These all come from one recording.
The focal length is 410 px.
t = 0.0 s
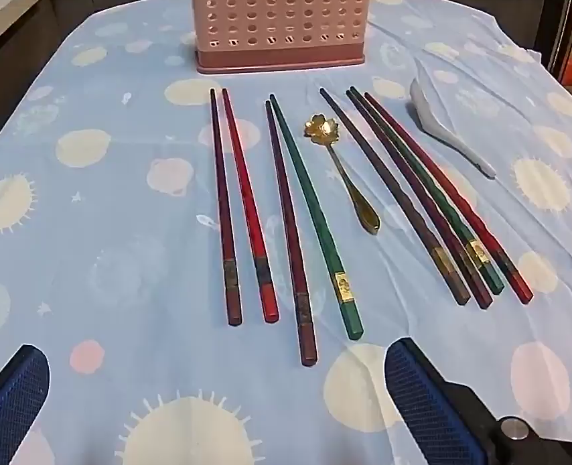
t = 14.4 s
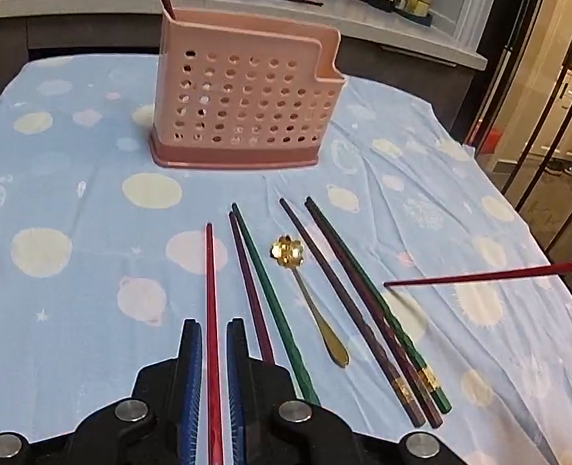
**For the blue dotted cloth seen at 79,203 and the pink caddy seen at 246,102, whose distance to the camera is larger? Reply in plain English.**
Comparing how far the blue dotted cloth seen at 79,203 and the pink caddy seen at 246,102 are from the camera, the farther is the pink caddy.

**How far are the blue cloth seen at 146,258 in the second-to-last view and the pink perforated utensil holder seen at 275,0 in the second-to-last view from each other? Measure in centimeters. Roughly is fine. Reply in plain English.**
As the crow flies, the blue cloth seen at 146,258 in the second-to-last view to the pink perforated utensil holder seen at 275,0 in the second-to-last view is 27 cm.

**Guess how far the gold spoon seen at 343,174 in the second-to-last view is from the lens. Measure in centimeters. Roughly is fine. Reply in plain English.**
The photo places the gold spoon seen at 343,174 in the second-to-last view at a depth of 29 cm.

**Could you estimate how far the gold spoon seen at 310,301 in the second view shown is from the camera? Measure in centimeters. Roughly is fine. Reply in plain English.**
The camera is separated from the gold spoon seen at 310,301 in the second view shown by 31 cm.

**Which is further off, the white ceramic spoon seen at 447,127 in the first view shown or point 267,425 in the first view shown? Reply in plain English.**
Of the pair the white ceramic spoon seen at 447,127 in the first view shown and point 267,425 in the first view shown, the one farther out is the white ceramic spoon seen at 447,127 in the first view shown.

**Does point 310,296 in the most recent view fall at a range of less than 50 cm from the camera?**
Yes.

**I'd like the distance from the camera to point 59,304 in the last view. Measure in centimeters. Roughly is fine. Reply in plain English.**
The distance from the camera to point 59,304 in the last view is 25 cm.

